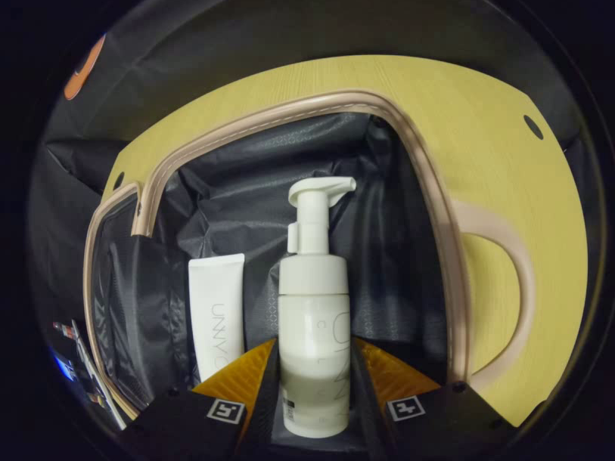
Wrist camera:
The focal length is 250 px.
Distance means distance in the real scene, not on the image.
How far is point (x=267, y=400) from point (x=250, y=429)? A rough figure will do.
23 millimetres
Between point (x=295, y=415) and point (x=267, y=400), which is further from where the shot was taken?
point (x=295, y=415)
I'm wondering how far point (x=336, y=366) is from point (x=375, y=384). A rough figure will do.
28 millimetres
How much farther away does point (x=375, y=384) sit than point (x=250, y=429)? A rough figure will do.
30 millimetres
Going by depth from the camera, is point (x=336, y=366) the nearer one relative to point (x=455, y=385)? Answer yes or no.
no
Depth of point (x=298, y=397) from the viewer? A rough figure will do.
102 millimetres
